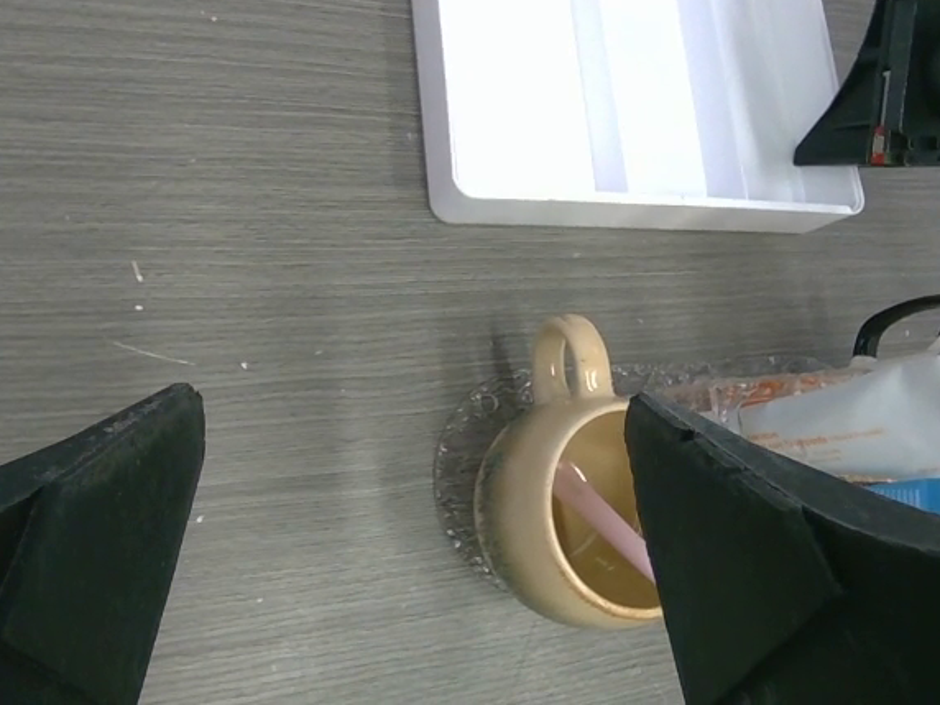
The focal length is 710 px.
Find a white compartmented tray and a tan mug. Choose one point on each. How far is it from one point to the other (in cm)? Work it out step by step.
White compartmented tray: at (630, 79), depth ≈ 44.7 cm
Tan mug: at (552, 557), depth ≈ 27.0 cm
Difference across the image ≈ 25.4 cm
Depth difference = 44.7 - 27.0 = 17.7 cm
Distance = sqrt(difference across the image^2 + depth difference^2) = sqrt(25.4^2 + 17.7^2) = 31.0 cm
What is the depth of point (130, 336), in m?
0.330
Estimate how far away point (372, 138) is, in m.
0.389
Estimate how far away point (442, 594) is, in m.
0.346
